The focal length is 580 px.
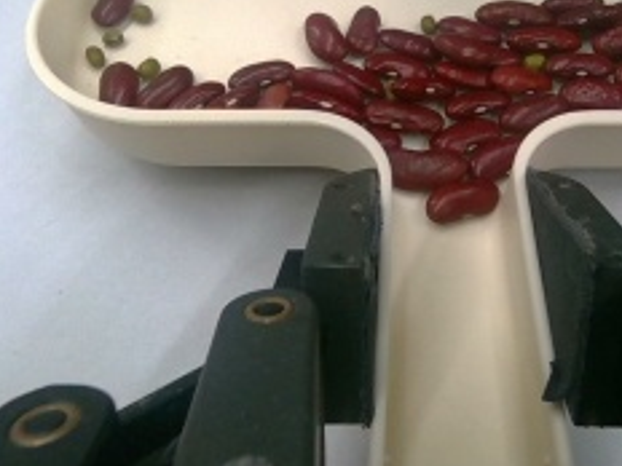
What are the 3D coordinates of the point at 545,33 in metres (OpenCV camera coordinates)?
(0.050, -0.043, 0.118)

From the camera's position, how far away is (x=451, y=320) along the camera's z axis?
96 millimetres

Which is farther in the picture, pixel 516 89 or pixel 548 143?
pixel 516 89

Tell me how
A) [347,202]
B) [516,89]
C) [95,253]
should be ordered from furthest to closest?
[95,253] → [516,89] → [347,202]

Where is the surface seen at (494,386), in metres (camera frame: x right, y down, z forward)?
(0.029, 0.025, 0.090)

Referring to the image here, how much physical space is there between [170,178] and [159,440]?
0.082 metres

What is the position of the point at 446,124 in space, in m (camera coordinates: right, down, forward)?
(0.028, -0.022, 0.115)

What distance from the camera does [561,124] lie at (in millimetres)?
89

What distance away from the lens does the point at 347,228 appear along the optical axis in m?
0.079

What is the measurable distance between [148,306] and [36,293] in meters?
0.025

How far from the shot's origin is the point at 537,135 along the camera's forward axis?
90 millimetres

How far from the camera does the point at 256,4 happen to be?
15.2 cm

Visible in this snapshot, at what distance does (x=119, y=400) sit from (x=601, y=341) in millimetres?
91

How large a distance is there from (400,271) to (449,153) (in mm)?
24

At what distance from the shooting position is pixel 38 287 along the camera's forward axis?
0.434ft

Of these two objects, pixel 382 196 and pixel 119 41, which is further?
pixel 119 41

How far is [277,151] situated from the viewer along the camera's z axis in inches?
4.18

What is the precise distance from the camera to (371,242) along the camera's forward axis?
0.078 meters

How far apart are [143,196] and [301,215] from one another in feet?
0.120

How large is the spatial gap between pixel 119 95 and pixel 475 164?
7.4 centimetres

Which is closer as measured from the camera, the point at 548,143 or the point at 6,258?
the point at 548,143

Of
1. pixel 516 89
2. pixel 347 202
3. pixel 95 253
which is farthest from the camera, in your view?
pixel 95 253

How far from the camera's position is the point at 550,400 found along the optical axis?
74 millimetres
